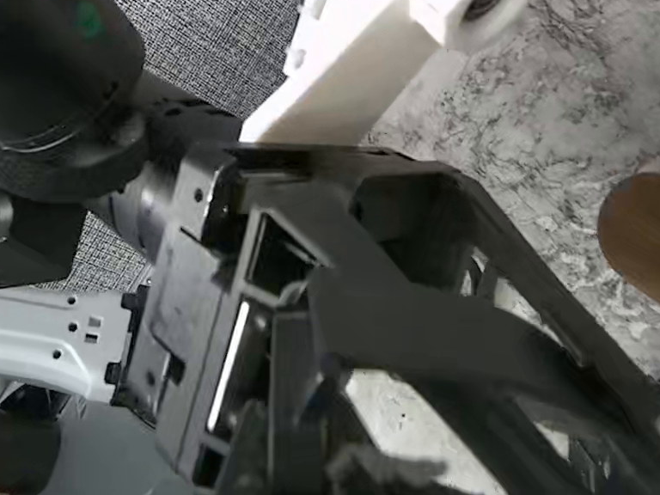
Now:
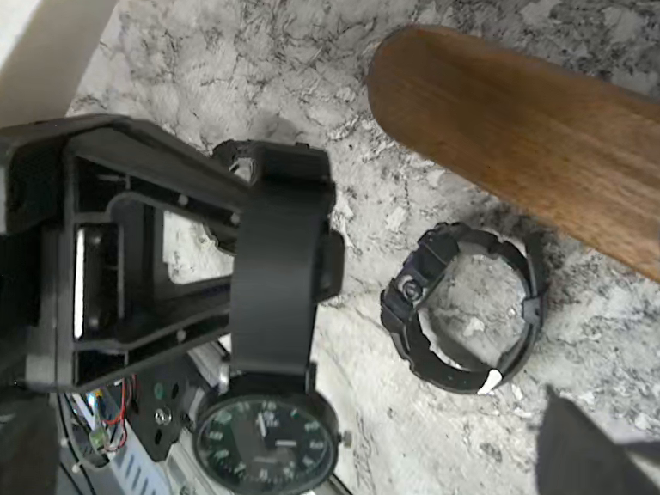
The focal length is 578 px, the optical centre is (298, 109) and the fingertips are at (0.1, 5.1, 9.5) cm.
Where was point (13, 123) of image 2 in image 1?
[314, 142]
